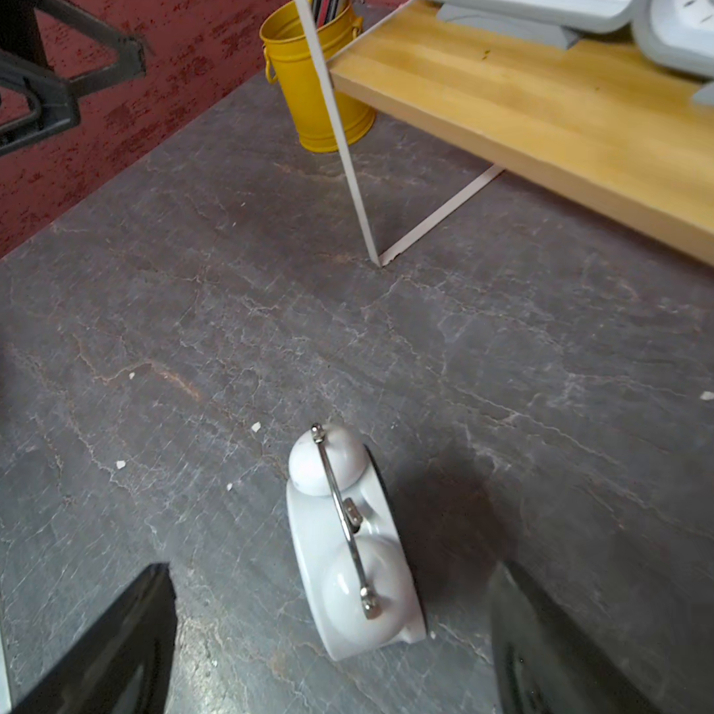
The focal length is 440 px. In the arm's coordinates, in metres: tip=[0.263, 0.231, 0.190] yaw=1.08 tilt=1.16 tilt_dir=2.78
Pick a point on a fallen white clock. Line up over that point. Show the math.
Fallen white clock: at (351, 550)
Spot straight below the gripper: (400, 644)
Gap right in the image ≈ -0.013 m
Gap up in the image ≈ 0.027 m
Image right, in the arm's axes = (cos(yaw), sin(yaw)) = (cos(1.08), sin(1.08)) = (0.471, 0.882)
Image up, in the arm's axes = (-sin(yaw), cos(yaw)) = (-0.882, 0.471)
Move = gap right × image right + gap up × image up = -0.013 × (0.471, 0.882) + 0.027 × (-0.882, 0.471) = (-0.030, 0.001) m
Goal = tip + move = (0.263, 0.231) + (-0.030, 0.001) = (0.233, 0.232) m
Length of the move = √((-0.030)² + 0.001²) = 0.030 m
Already lined up (within 0.02 m)? 0.030 ≥ 0.02, so no
